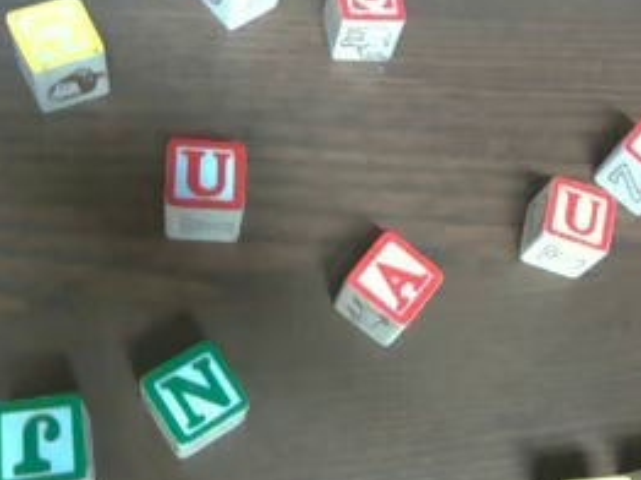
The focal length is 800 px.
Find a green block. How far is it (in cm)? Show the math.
Position in the image: (196, 397)
Edge pixels: (158, 421), (235, 375)
Apparent size = √((235 − 158)² + (421 − 375)²) = 90 px
Actual size ≈ 3.1 cm
Distance from the camera = focal length × actual size / apparent size = 800 × 3.1 / 90 = 27.6 cm
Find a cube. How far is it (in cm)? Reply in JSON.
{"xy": [37, 429], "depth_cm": 26.5}
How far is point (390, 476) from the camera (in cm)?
31.8
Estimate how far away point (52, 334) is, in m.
0.31
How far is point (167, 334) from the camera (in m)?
0.32
